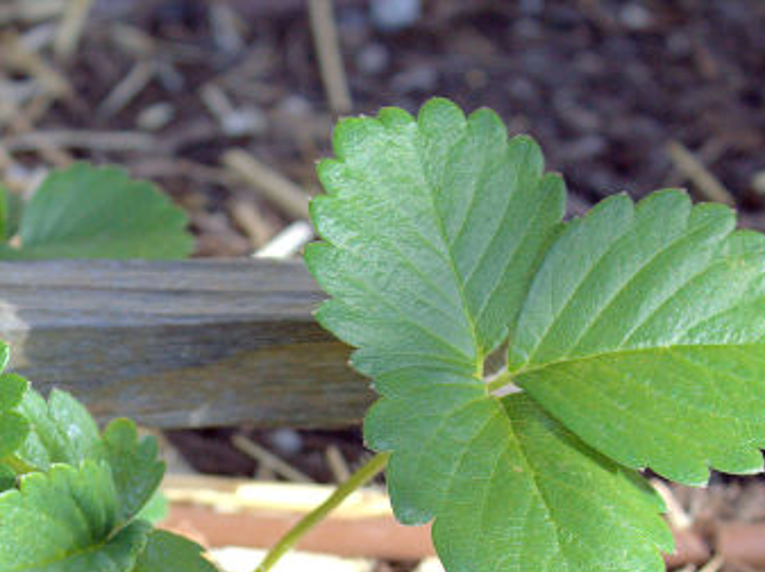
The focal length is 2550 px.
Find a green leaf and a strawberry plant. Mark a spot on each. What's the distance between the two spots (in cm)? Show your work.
Green leaf: at (430, 266), depth ≈ 35.2 cm
Strawberry plant: at (76, 500), depth ≈ 34.5 cm
Offset across the image ≈ 5.9 cm
Depth offset = 35.2 - 34.5 = 0.7 cm
Distance = √(offset across the image² + depth offset²) = √(5.9² + 0.7²) = 5.9 cm
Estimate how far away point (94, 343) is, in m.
0.375
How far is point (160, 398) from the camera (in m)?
0.384
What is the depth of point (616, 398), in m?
0.343
